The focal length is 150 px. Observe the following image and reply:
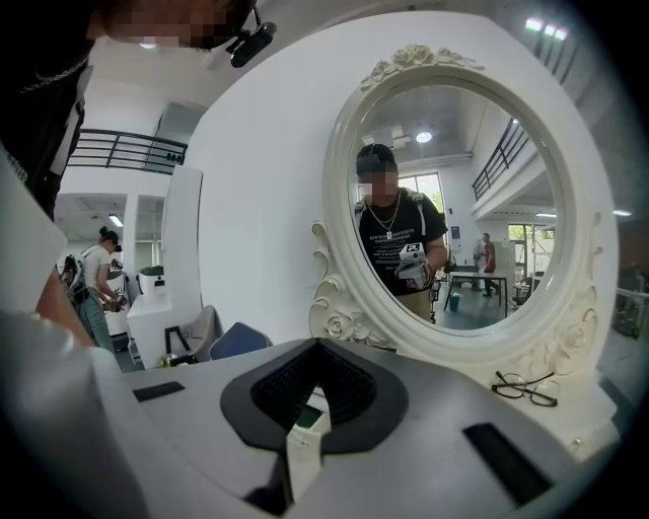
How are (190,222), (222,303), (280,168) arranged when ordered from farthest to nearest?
(190,222)
(222,303)
(280,168)

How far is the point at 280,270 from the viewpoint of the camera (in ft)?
1.551

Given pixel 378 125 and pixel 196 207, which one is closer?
pixel 378 125

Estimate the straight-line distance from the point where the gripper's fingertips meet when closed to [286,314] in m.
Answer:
0.402

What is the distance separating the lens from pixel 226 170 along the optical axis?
2.277ft

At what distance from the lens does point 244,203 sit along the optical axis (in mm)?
576

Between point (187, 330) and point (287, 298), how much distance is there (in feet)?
3.510

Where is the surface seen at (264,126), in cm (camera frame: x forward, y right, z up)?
(50.2, -24.1, 57.7)

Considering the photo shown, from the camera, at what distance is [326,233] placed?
12.61 inches

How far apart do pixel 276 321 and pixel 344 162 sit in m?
0.520

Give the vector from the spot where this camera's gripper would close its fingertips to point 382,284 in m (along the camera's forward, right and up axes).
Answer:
(0.173, 0.125, 0.010)

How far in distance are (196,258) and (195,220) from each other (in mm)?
311

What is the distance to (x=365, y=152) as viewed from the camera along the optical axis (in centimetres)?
29.3

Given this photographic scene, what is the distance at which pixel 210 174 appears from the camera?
2.834 feet

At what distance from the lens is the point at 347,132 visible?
0.911 ft

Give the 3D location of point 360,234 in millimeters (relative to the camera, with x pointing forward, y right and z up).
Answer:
(302, 80, 55)

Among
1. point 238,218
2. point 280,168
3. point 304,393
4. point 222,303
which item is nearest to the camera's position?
point 304,393

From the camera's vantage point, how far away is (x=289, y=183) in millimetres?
429

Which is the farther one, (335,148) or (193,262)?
(193,262)

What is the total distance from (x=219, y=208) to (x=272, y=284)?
0.598 meters

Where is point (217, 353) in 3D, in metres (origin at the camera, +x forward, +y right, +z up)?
(0.553, -0.466, -0.412)

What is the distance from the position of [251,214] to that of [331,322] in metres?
0.482

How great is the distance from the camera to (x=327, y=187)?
1.026 ft

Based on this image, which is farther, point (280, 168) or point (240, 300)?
point (240, 300)

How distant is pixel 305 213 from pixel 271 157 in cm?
28.9

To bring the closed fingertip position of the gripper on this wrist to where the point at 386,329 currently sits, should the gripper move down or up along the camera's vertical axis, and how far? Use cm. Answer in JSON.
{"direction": "down", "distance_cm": 7.3}

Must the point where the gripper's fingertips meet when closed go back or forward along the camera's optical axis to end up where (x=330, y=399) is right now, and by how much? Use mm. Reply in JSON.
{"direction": "back", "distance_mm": 22}
